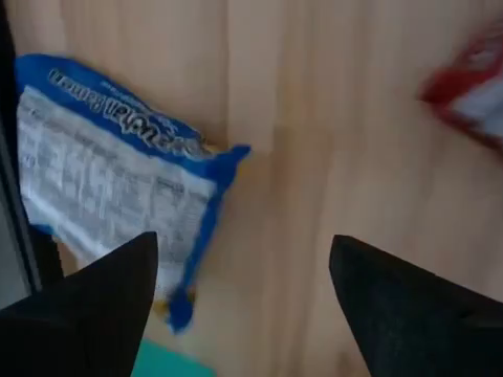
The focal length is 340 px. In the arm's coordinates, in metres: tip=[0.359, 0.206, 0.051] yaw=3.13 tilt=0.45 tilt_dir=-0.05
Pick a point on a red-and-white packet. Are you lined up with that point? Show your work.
Red-and-white packet: at (487, 93)
Spot straight below the gripper: (290, 202)
Offset right in the picture ~ 0.057 m
Offset up in the picture ~ 0.049 m
Picture right, in the arm's axes = (cos(yaw), sin(yaw)) = (cos(3.13), sin(3.13)) = (-1.000, 0.012)
Picture up, in the arm's axes = (-sin(yaw), cos(yaw)) = (-0.012, -1.000)
Move = offset right * picture right + offset up * picture up = 0.057 * (-1.000, 0.012) + 0.049 * (-0.012, -1.000) = (-0.058, -0.048) m
Goal = tip + move = (0.359, 0.206) + (-0.058, -0.048) = (0.301, 0.158) m
Length of the move = sqrt((-0.058)**2 + (-0.048)**2) = 0.075 m
Lined up (within 0.02 m)? 0.075 >= 0.02, so no
